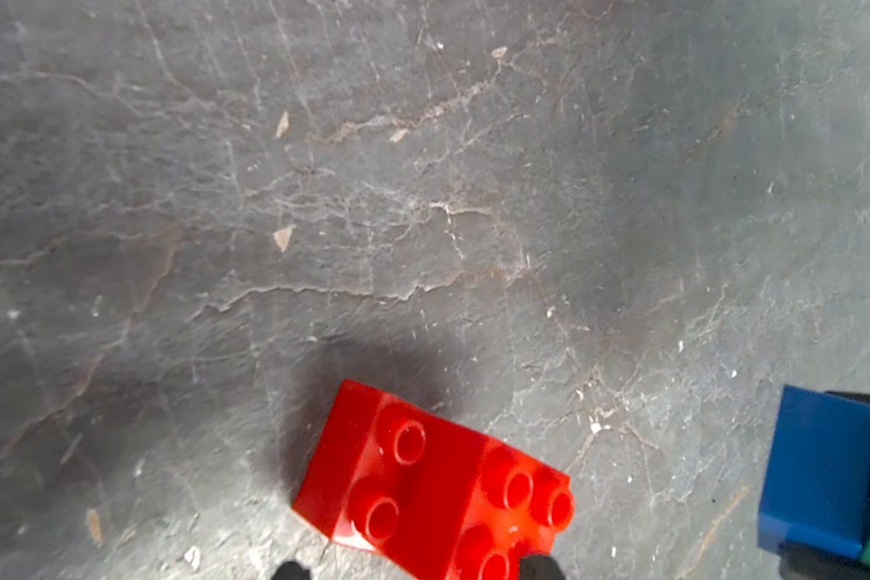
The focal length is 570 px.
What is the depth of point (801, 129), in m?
0.323
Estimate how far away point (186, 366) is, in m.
0.121
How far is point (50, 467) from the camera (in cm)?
10.7
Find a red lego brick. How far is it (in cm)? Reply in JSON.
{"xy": [418, 490], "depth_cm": 12.9}
